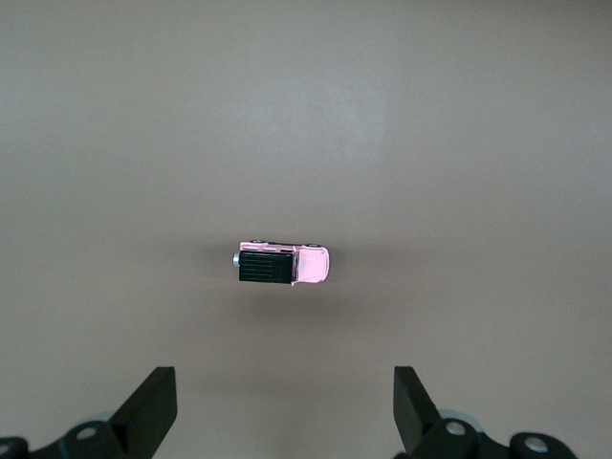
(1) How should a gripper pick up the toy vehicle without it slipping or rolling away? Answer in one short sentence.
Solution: Close the fingers gently on both of its long sides so it can't roll, then lift it straight up.
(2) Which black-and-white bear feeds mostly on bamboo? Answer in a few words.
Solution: The giant panda
(3) Is the jeep located at [283, 263] out past 0.8 m from the camera?
Solution: no
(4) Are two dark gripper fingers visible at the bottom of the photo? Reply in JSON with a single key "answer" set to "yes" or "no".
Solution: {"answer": "yes"}
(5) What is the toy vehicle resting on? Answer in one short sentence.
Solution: The toy vehicle is resting on a plain greyish surface.
